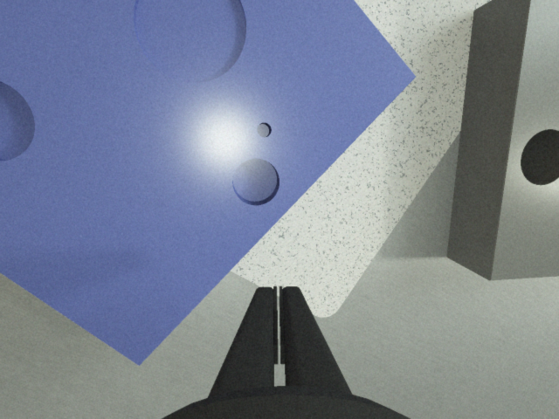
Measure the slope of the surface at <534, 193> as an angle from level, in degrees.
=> 0
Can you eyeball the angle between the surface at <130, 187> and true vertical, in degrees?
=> 90
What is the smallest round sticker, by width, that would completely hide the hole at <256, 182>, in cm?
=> 2.4
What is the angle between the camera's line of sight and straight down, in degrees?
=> 14
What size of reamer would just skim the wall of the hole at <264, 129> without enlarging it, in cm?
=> 0.7
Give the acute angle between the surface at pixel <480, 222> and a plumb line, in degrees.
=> 0
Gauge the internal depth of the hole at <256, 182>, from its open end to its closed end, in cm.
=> 1.2
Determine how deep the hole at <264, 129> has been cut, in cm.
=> 1.3
